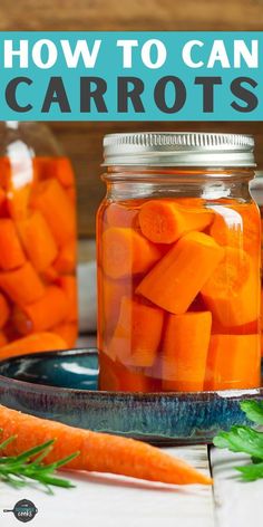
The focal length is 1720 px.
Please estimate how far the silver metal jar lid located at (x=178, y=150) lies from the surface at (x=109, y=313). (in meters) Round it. About 0.09 m apart.
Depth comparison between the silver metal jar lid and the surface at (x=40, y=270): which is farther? The surface at (x=40, y=270) is deeper.
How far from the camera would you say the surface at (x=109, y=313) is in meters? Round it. Close to 0.82 m.
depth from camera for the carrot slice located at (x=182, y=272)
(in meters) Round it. Its depth is about 0.79 m.
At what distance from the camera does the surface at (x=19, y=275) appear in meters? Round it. Looks like 1.01 m.
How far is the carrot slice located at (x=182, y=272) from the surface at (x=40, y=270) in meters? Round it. 0.25 m or so.
